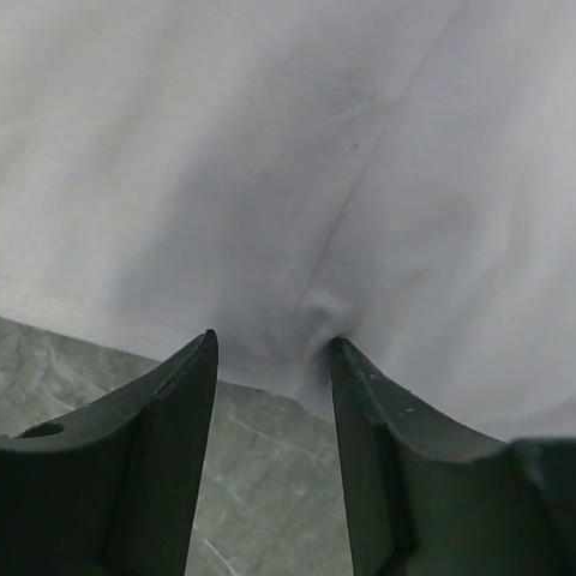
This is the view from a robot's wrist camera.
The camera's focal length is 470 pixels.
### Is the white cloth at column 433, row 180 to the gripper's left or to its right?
Right

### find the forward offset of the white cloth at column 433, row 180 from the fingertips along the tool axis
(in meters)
Roughly 0.04 m

